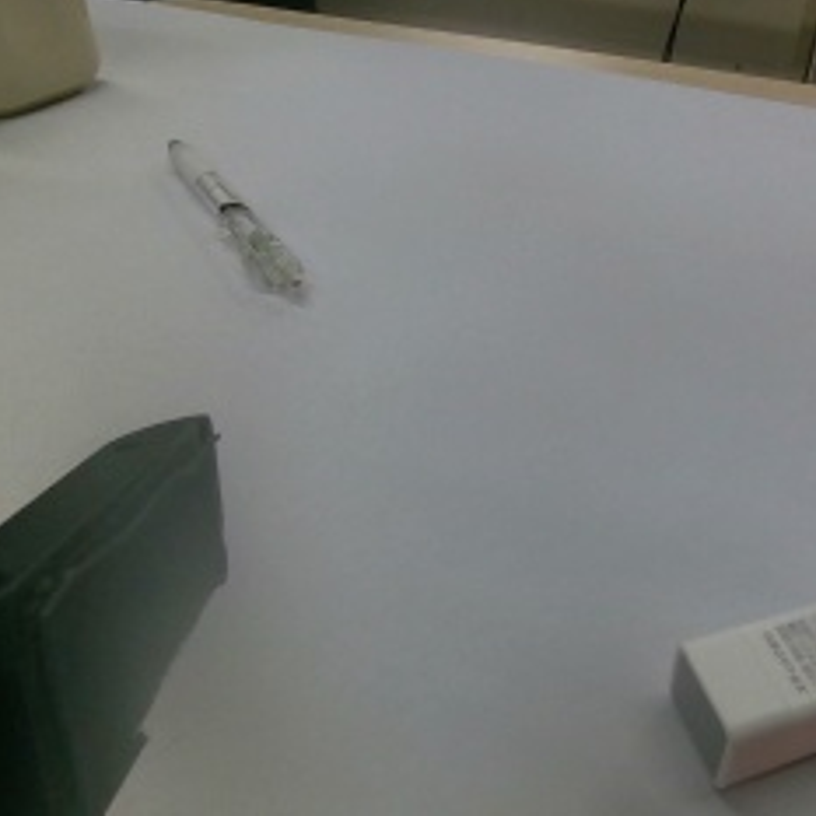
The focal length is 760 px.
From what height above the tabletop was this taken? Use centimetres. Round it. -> 14 cm
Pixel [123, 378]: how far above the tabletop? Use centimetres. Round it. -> 0 cm
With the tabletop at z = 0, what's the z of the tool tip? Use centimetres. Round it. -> 6 cm
